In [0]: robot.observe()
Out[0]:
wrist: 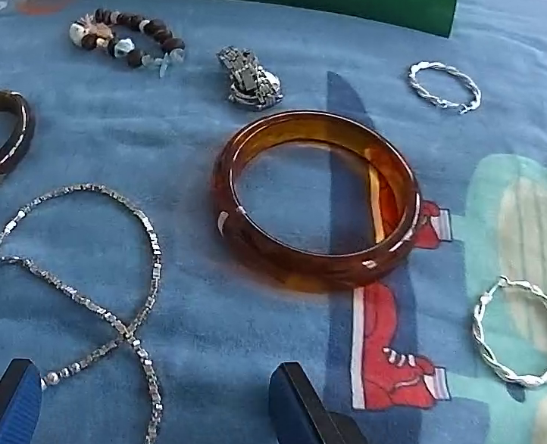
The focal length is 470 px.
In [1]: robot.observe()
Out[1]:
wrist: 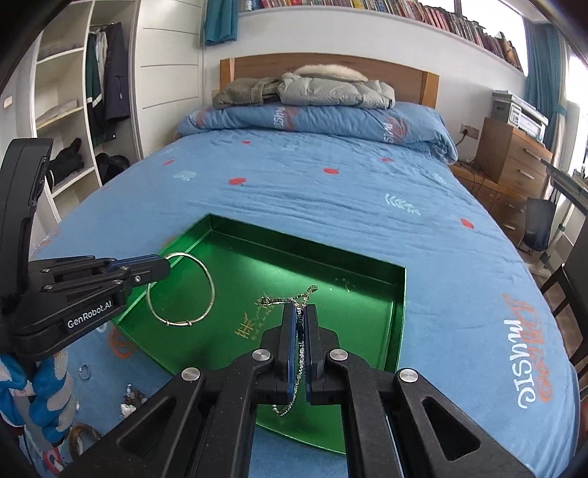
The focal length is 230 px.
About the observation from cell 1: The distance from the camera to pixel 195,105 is 1406mm.
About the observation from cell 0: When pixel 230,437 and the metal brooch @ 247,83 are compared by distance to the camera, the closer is pixel 230,437.
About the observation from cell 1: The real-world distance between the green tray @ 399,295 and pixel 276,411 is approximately 182mm.
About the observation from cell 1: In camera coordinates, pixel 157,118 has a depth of 1095mm.
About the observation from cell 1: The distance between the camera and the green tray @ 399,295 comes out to 243mm.
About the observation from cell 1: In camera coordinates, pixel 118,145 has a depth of 1043mm.
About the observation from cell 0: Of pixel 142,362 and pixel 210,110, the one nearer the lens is pixel 142,362.
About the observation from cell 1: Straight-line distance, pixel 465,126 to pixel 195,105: 2100mm.
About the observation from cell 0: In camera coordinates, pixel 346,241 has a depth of 160mm.
